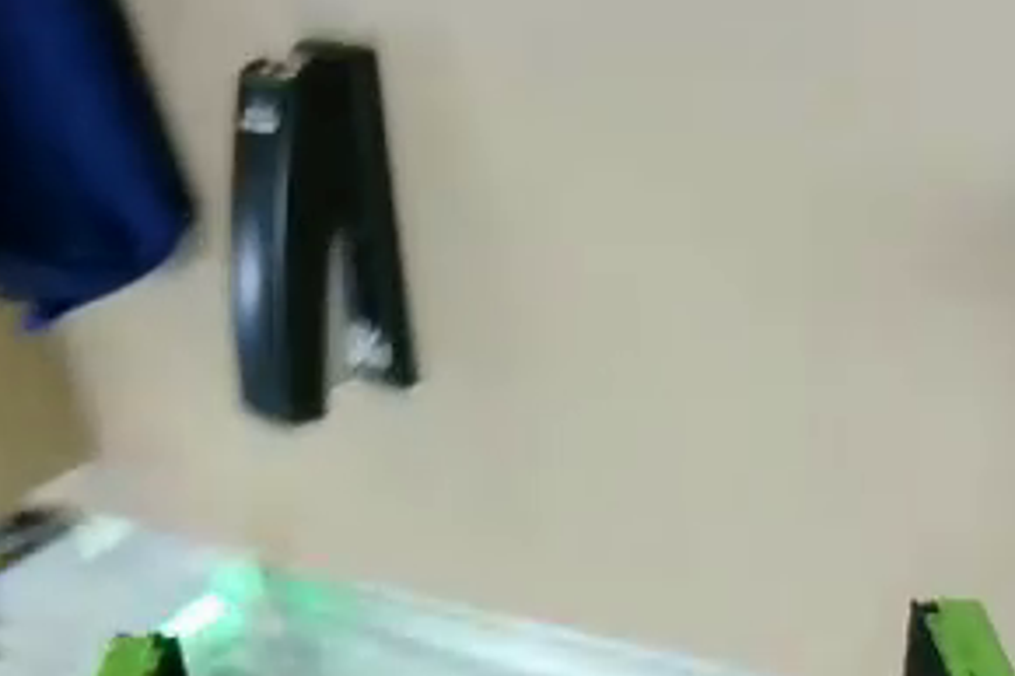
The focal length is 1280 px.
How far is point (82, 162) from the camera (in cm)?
46.3
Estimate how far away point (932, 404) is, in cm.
29.8
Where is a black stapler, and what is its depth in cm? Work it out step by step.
Pixel: (316, 222)
Opposite edges: (232, 241), (392, 219)
Span in pixels = sqrt((392 - 232)^2 + (241 - 219)^2) = 162 px
Actual span ≈ 5.1 cm
Depth = focal length * actual span / span in pixels = 1280 * 5.1 / 162 = 40.3 cm
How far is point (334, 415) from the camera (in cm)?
47.9
